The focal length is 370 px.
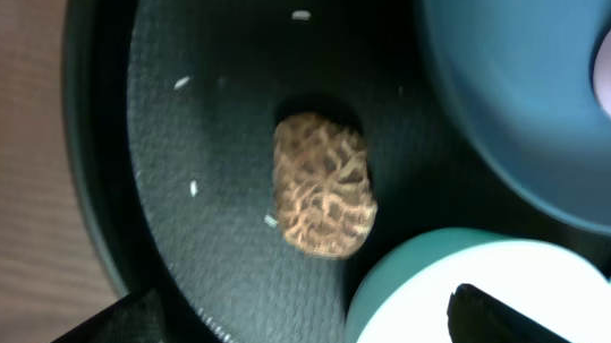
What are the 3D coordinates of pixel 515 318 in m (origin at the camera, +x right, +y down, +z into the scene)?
(0.041, 0.029, 0.072)

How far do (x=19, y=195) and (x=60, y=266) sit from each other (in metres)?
0.036

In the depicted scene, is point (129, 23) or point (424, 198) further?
point (424, 198)

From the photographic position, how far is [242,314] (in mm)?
177

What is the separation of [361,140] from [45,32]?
134mm

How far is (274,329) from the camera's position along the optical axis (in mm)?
181

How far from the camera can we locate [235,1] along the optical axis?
0.487ft

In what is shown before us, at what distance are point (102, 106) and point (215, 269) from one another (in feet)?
0.279

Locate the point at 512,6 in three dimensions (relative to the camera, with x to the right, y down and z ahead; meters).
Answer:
(0.091, -0.072, 0.160)

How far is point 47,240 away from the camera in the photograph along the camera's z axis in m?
0.163

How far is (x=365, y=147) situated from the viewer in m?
0.153

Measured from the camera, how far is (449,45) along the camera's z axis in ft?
0.521

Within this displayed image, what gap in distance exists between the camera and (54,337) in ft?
0.568

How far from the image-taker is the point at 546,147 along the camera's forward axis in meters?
0.174

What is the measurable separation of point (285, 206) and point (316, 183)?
1.6 cm

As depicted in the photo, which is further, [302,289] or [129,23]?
[302,289]

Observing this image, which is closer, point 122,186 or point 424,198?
point 122,186

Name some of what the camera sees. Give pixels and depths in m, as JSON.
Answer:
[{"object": "light blue bowl", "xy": [423, 322], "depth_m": 0.184}]
